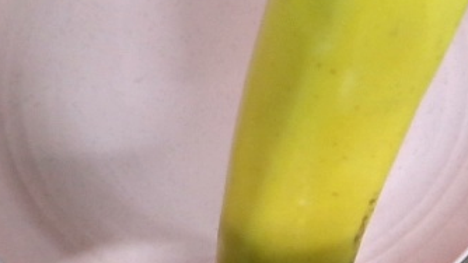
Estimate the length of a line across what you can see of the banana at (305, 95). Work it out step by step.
Real size: about 3.7 cm
Endpoints: (249, 77), (406, 127)
Size in pixels = sqrt((406 - 249)^2 + (127 - 77)^2) = 165 px
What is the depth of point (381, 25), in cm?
10.5
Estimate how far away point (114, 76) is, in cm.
17.8
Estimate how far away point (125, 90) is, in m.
0.18
